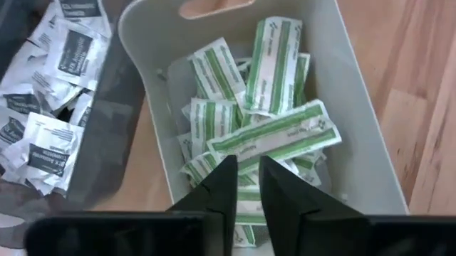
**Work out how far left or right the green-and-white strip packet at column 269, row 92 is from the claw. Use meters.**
0.019 meters to the right

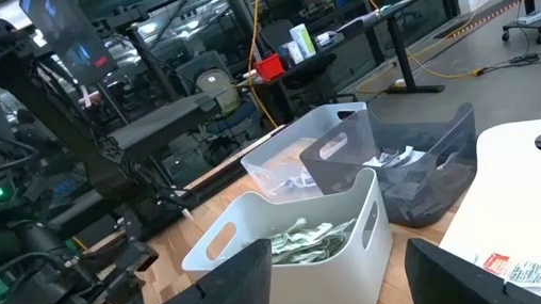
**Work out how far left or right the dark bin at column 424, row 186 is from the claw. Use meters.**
0.112 meters to the right

